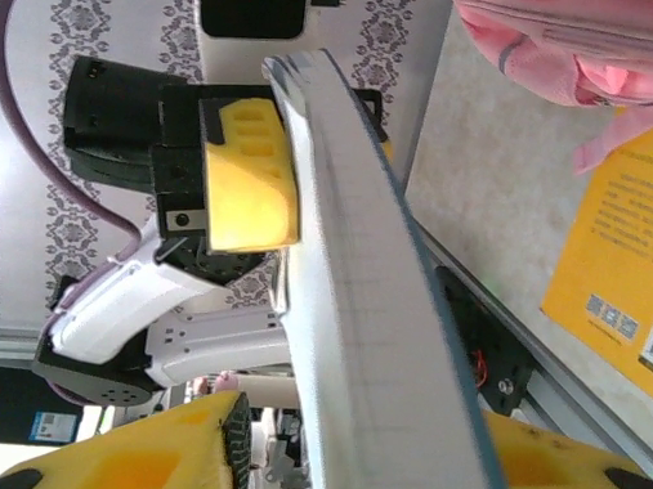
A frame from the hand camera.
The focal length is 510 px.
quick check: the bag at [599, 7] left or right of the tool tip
Right, judging by the image.
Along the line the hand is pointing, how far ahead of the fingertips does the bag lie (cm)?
I'd say 24.3cm.
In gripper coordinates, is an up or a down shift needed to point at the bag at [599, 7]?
It's up.
